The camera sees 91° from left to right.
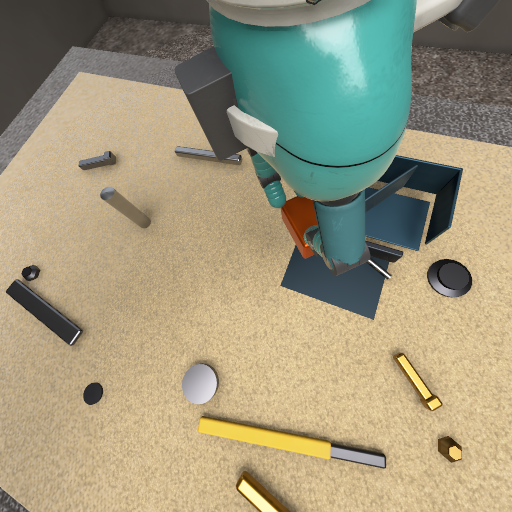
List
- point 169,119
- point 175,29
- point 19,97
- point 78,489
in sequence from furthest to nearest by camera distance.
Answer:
point 175,29, point 19,97, point 169,119, point 78,489

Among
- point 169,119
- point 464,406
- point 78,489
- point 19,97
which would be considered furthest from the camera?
point 19,97

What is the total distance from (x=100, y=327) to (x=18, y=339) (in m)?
0.132

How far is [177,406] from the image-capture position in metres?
0.307

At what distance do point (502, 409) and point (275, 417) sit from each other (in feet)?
0.782

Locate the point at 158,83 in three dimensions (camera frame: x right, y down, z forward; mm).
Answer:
(-202, -357, 514)

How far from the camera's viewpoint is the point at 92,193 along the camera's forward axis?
0.436 metres

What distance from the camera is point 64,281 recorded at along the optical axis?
38.7cm

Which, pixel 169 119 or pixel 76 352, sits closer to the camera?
pixel 76 352

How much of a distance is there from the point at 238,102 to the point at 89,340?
392 millimetres

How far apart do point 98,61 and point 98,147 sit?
267 mm

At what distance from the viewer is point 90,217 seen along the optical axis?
0.420 meters

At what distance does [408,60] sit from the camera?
0.062m

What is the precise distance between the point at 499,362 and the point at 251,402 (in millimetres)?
280

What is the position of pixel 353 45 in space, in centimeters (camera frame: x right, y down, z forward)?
(2.2, -4.7, 5.5)

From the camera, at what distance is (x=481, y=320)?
28.8 cm

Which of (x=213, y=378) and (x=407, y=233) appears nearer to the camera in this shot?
(x=213, y=378)

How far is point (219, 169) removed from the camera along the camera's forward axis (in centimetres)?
41.2

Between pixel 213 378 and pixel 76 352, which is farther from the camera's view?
pixel 76 352

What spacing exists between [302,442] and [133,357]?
0.767 ft

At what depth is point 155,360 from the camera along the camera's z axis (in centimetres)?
32.8

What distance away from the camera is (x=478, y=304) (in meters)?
0.294

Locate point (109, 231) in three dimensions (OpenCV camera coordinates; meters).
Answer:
(-0.239, -0.040, 0.405)
